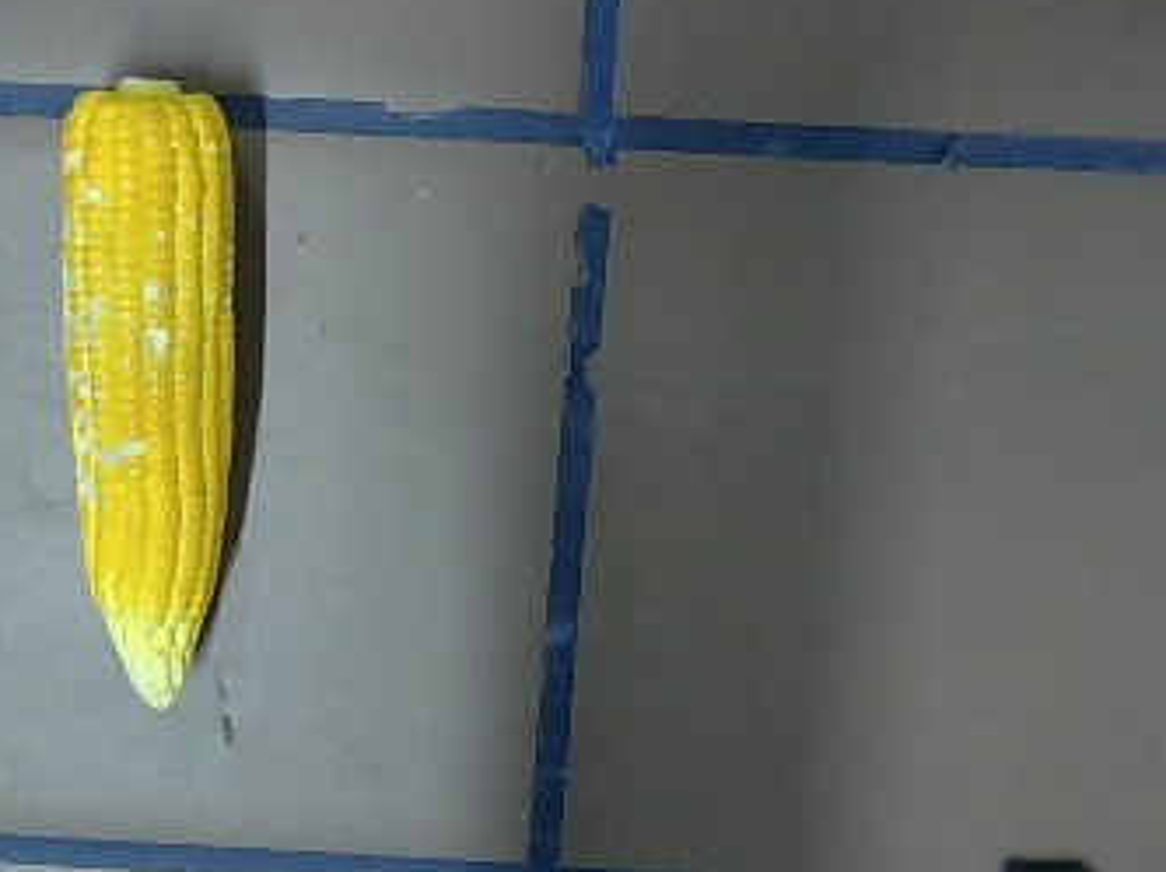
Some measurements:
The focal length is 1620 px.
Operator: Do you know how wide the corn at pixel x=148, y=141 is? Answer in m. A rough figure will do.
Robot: 0.05 m.
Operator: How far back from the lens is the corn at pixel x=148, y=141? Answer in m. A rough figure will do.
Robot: 0.45 m.
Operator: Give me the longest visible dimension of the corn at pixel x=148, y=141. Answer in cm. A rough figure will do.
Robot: 19 cm.
